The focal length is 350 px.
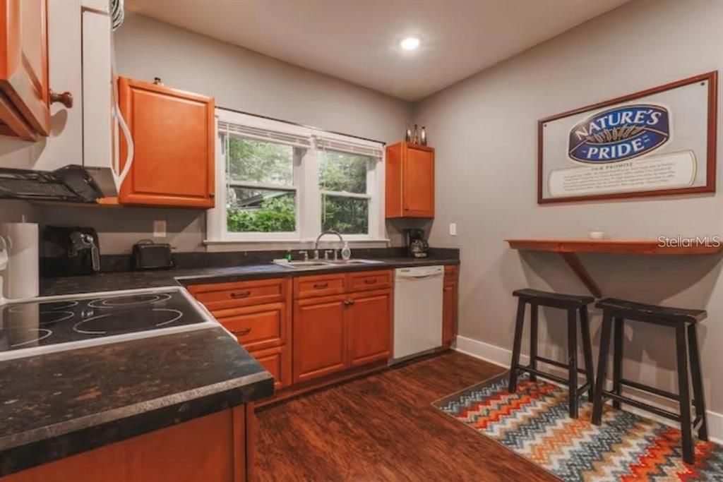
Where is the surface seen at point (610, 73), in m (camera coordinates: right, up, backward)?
(1.70, 1.15, -2.37)

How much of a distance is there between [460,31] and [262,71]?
1.61 metres

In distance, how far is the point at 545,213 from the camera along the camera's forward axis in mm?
2742

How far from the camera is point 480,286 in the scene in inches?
127

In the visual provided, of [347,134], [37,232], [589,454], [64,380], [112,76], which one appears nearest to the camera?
[64,380]

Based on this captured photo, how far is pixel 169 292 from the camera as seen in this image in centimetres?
156

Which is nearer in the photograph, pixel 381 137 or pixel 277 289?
pixel 277 289

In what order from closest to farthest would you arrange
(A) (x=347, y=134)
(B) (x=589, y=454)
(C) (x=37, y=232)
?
1. (C) (x=37, y=232)
2. (B) (x=589, y=454)
3. (A) (x=347, y=134)

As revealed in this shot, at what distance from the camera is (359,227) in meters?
3.64

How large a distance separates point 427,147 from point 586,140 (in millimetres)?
1534

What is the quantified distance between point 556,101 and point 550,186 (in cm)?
66

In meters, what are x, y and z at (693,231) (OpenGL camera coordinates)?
(1.94, 0.05, -2.02)

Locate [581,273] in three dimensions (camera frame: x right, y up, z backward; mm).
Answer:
(1501, -222, -2361)

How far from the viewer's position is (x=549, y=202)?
270cm

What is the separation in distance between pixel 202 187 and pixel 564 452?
2.67m

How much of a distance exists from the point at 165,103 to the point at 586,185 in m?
2.92

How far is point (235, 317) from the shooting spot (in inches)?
86.4

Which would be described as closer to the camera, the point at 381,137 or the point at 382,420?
the point at 382,420

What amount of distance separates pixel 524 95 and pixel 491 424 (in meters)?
2.52

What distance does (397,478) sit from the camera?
1.66 metres

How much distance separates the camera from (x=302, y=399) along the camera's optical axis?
246 centimetres

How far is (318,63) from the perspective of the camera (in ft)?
9.95
